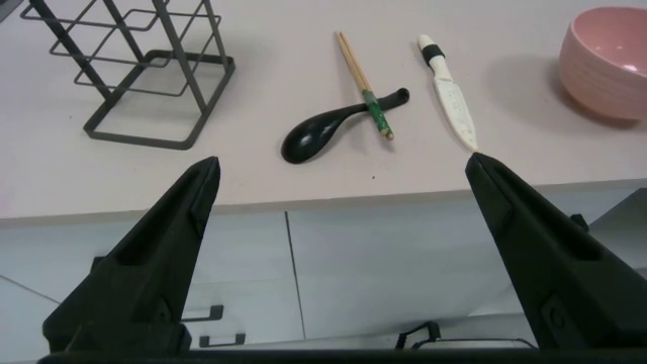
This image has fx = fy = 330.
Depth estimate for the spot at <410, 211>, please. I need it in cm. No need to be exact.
33cm or so.

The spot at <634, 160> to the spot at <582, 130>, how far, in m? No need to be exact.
Approximately 0.05m.

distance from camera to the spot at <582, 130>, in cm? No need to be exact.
About 34cm from the camera.

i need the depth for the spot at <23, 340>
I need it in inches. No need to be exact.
The spot at <23, 340> sits about 27in away.

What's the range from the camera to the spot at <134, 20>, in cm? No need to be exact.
The camera is 48cm from the spot at <134, 20>.

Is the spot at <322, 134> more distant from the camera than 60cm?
No

